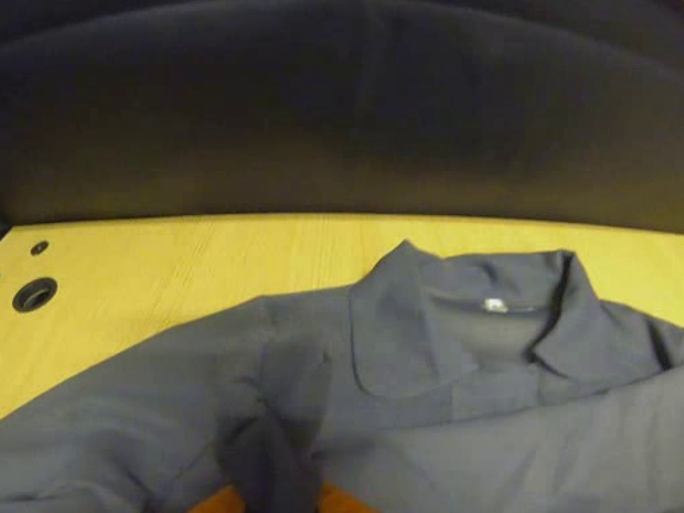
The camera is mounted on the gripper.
- Which is farther from the spot the photo was taken from, the yellow wooden table near <162, 269> or the surface at <416, 334>?
[A] the surface at <416, 334>
[B] the yellow wooden table near <162, 269>
- [B] the yellow wooden table near <162, 269>
- is the grey collared shirt near <482, 436> behind the surface at <60, 309> depth-wise
[A] Yes
[B] No
- [B] No
- Estimate the camera's range to the surface at <381, 330>.
[A] 20.9 centimetres
[B] 31.2 centimetres
[C] 46.7 centimetres
[D] 14.0 centimetres
- [B] 31.2 centimetres
- Tell me the distance from the camera to the surface at <473, 203>.
[A] 21.0 centimetres
[B] 41.3 centimetres
- [B] 41.3 centimetres
- Which is nearer to the camera, would you say: the surface at <271, 193> or the surface at <48, 118>?
[A] the surface at <271, 193>
[B] the surface at <48, 118>
- [B] the surface at <48, 118>
